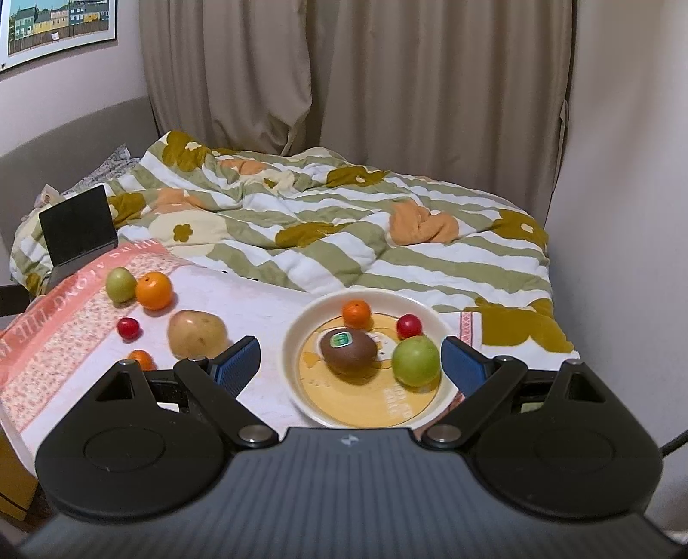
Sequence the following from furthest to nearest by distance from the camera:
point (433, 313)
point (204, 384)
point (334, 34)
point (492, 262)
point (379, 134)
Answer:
point (379, 134) → point (334, 34) → point (492, 262) → point (433, 313) → point (204, 384)

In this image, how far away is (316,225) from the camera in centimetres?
93.0

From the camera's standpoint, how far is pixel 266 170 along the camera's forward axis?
3.993 feet

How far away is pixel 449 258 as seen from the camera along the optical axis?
2.793ft

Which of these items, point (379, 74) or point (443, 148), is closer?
point (379, 74)

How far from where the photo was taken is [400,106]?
50.40 inches

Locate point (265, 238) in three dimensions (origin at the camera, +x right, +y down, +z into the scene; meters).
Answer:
(-0.233, -0.075, 0.881)

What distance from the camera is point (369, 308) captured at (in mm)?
391

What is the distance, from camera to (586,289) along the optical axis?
0.77 meters

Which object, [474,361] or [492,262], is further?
[492,262]

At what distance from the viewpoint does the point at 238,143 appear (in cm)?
147.8

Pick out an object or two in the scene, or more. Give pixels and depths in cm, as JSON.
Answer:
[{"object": "little red fruit", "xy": [409, 326], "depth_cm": 37.2}, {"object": "white plate", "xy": [297, 331], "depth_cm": 36.7}, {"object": "kiwi", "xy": [347, 351], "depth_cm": 31.9}, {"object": "little orange", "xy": [356, 313], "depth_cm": 38.2}, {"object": "green apple", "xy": [416, 360], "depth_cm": 31.1}, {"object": "open tablet case", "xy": [78, 232], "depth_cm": 81.7}]

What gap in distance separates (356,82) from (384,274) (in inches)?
37.11

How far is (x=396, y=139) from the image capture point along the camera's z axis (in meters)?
1.38

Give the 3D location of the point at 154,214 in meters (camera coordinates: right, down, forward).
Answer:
(-0.660, -0.171, 0.943)

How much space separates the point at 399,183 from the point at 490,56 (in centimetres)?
67.8

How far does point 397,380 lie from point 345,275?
45.0 centimetres

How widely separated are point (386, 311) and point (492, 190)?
1.23 meters
